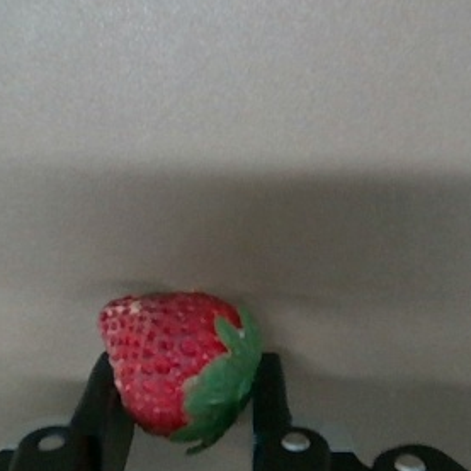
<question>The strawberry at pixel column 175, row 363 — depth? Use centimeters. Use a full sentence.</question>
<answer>From the lens, the strawberry at pixel column 175, row 363 is about 13.7 centimetres away.</answer>
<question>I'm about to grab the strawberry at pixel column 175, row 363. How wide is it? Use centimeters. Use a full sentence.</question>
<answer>The width across the strawberry at pixel column 175, row 363 works out to 3.4 centimetres.</answer>
